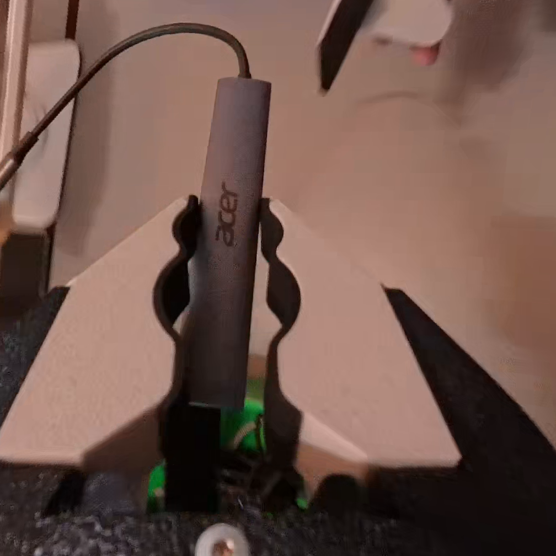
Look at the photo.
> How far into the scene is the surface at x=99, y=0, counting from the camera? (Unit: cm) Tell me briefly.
From the lens, the surface at x=99, y=0 is about 48.5 centimetres away.
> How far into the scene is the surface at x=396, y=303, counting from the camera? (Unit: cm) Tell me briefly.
From the lens, the surface at x=396, y=303 is about 9.6 centimetres away.
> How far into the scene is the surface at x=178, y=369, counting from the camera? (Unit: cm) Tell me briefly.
From the lens, the surface at x=178, y=369 is about 7.7 centimetres away.
